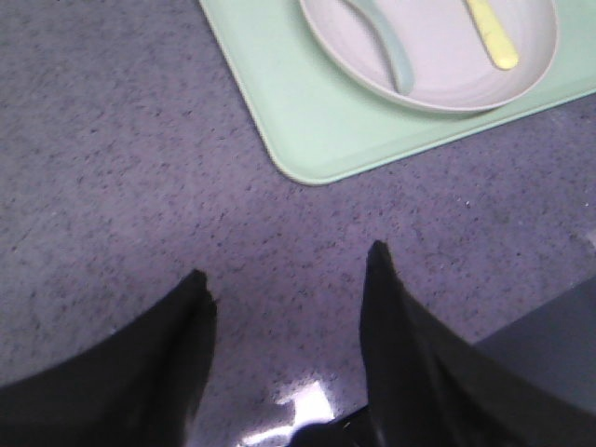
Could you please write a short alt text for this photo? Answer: A pale pink dish holding two slender items rests on a light green tray on a speckled dark surface.
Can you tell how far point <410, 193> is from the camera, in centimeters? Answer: 34.5
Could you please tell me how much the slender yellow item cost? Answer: I'm sorry, but I can't tell its price from a photo.
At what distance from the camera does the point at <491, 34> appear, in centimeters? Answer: 39.3
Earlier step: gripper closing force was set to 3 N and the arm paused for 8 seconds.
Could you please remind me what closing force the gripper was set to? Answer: 3 N
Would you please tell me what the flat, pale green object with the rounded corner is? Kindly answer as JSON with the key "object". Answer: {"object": "tray"}
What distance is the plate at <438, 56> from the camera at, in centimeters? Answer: 39.0
